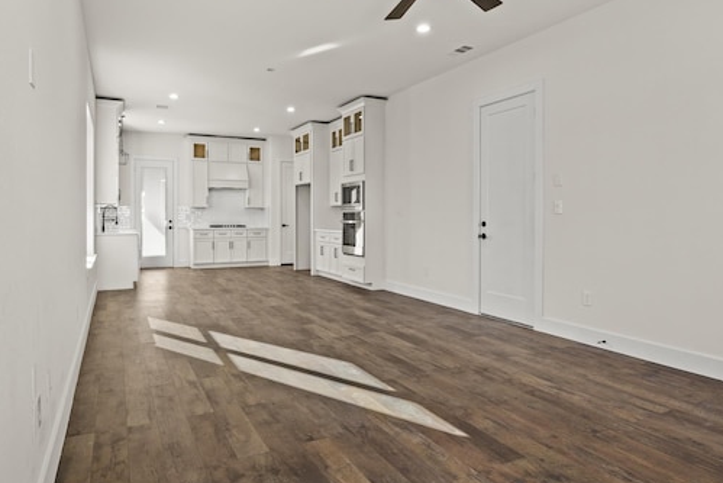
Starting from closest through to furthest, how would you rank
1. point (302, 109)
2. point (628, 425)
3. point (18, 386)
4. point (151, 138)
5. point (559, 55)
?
point (18, 386) < point (628, 425) < point (559, 55) < point (302, 109) < point (151, 138)

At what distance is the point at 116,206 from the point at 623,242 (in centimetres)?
666

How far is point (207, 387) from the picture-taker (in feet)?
9.85

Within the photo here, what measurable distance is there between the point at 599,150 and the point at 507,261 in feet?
4.74

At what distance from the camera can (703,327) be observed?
352 centimetres

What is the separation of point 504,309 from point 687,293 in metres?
1.77

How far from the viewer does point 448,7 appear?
13.2ft

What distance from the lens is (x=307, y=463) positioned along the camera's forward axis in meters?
2.14

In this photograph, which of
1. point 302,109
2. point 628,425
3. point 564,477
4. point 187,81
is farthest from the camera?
point 302,109

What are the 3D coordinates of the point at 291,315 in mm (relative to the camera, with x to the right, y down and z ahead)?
(-762, 797, 5168)

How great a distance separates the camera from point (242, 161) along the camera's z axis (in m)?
10.2

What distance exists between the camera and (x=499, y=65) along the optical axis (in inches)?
200

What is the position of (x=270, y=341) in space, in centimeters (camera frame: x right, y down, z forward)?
(-79, 86, 410)

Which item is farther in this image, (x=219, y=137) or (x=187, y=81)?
(x=219, y=137)

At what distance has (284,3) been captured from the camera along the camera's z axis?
12.8 feet

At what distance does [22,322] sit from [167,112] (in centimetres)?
718

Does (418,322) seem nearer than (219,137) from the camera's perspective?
Yes

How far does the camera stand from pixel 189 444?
228 centimetres

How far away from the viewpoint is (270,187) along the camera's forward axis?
10.3 metres

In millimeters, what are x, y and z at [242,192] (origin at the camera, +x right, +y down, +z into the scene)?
(-2688, -1120, 10542)

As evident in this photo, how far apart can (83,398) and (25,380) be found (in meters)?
1.51

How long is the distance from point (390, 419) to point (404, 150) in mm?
4614

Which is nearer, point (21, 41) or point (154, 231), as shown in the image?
point (21, 41)
